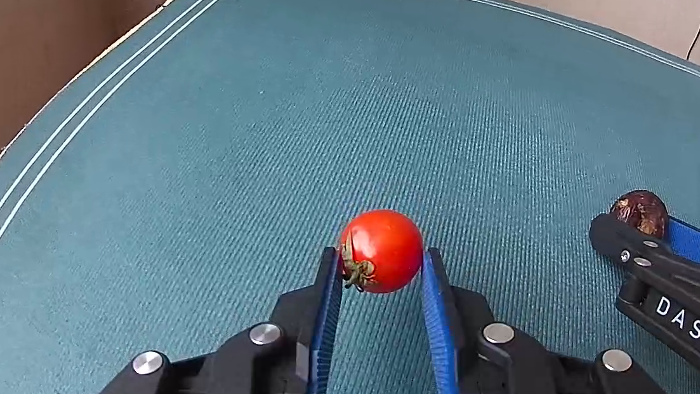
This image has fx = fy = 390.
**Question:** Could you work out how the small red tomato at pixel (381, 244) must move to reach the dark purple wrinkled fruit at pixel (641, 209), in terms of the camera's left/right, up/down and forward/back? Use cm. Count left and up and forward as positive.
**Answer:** -13.7, +0.1, +5.3

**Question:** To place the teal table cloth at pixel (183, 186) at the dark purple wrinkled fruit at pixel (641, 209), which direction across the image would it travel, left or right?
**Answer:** right

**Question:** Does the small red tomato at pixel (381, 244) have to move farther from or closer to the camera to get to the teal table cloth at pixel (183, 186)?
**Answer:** farther

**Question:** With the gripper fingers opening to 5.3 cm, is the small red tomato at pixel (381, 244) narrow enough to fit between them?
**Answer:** Yes

